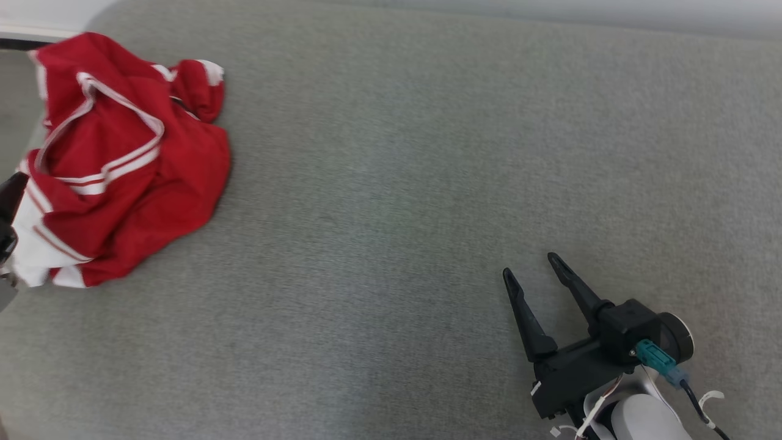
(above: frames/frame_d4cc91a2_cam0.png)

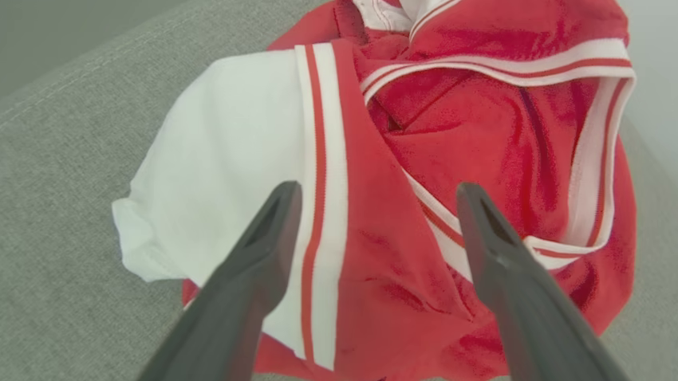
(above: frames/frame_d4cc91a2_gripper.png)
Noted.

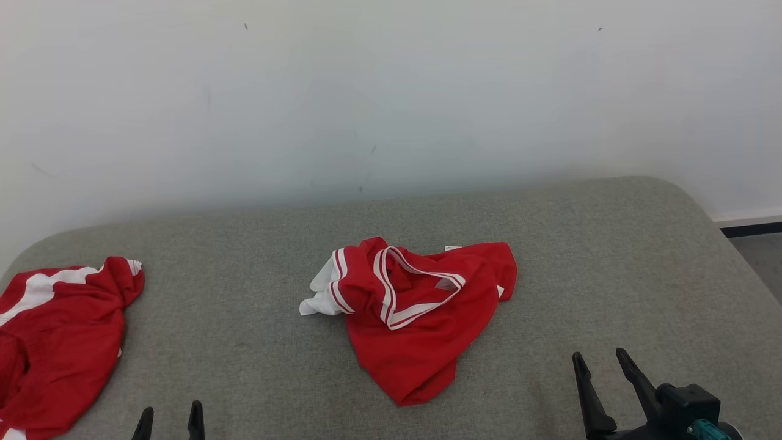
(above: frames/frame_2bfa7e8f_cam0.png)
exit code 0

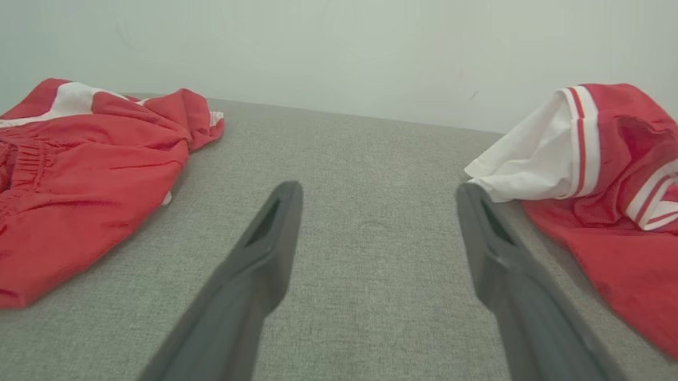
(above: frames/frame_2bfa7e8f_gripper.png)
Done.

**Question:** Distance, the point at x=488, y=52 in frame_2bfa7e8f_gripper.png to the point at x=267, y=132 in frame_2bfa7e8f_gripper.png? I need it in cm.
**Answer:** 43.3

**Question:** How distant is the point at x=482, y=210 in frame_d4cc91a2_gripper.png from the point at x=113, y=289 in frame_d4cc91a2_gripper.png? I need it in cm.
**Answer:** 16.2

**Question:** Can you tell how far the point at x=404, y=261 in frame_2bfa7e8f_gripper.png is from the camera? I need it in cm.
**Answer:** 27.2

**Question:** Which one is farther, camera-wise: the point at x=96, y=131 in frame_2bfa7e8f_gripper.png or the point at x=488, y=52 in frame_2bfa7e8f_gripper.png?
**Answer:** point at x=488, y=52 in frame_2bfa7e8f_gripper.png

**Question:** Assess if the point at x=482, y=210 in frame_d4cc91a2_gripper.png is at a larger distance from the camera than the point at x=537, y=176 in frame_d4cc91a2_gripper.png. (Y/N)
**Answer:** N

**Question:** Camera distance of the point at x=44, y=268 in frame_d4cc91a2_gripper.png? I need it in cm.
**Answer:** 17.0

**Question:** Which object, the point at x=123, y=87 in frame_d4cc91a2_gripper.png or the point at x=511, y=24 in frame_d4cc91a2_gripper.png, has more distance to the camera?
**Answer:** point at x=123, y=87 in frame_d4cc91a2_gripper.png

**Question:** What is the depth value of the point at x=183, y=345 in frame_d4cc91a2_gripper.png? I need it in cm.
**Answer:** 6.5

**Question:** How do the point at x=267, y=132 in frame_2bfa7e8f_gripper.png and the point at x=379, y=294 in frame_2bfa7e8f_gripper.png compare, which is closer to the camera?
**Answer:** point at x=379, y=294 in frame_2bfa7e8f_gripper.png

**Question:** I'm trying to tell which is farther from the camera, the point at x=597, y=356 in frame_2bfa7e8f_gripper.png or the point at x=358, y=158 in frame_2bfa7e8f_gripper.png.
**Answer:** point at x=358, y=158 in frame_2bfa7e8f_gripper.png

